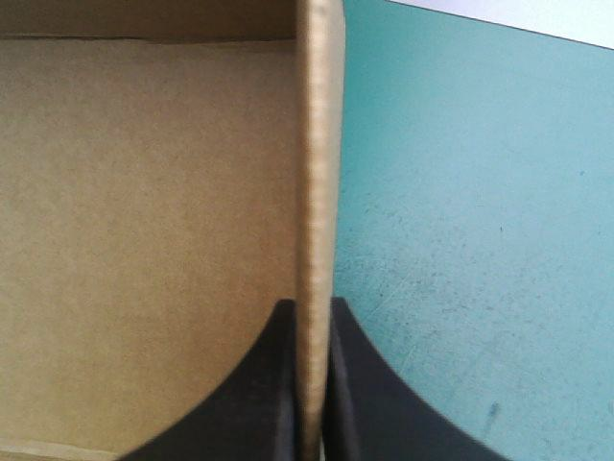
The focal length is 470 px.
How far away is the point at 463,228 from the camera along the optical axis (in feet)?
1.371

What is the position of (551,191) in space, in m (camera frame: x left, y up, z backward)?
(-0.215, 0.014, -0.418)

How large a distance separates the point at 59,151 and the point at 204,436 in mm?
152

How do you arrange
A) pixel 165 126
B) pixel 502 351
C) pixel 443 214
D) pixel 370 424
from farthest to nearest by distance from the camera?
1. pixel 443 214
2. pixel 502 351
3. pixel 165 126
4. pixel 370 424

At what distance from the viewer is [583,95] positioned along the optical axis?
447 millimetres

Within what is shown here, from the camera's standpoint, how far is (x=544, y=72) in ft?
1.519

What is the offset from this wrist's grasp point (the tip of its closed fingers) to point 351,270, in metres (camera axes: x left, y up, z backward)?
(-0.039, -0.023, -0.297)

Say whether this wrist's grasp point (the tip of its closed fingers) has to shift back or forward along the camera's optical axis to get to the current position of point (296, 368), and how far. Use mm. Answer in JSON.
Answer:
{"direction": "back", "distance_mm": 36}

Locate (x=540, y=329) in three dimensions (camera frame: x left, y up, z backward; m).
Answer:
(-0.185, -0.096, -0.378)

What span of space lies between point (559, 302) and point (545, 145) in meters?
0.143

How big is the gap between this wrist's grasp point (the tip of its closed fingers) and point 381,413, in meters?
0.052

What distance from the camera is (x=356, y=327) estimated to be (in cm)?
10.2

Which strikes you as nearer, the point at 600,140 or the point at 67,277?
the point at 67,277

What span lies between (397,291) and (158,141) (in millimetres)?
282

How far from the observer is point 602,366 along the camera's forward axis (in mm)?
361

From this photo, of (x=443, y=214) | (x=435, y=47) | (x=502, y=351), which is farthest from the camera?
(x=435, y=47)

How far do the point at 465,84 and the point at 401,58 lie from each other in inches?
2.82

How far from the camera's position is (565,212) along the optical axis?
0.409 metres

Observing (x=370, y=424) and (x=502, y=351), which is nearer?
(x=370, y=424)

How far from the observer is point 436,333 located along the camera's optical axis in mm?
389

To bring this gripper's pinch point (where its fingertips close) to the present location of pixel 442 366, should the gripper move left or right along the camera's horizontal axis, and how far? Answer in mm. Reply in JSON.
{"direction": "right", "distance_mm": 107}

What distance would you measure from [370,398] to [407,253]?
35.0 centimetres

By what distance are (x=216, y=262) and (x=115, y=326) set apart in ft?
0.161

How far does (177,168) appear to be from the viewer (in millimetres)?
177

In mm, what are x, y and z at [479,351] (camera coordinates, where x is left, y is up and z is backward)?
(-138, -113, -379)

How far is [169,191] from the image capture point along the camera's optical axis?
0.178 meters

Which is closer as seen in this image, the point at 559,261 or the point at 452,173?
the point at 559,261
